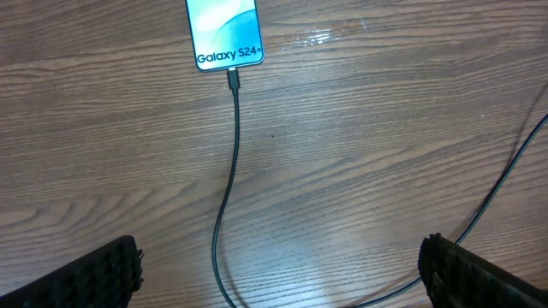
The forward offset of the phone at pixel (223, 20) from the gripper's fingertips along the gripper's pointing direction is 260 millimeters.
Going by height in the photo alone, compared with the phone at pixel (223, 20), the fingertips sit lower.
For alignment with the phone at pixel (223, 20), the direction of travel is left.
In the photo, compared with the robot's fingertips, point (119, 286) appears lower.
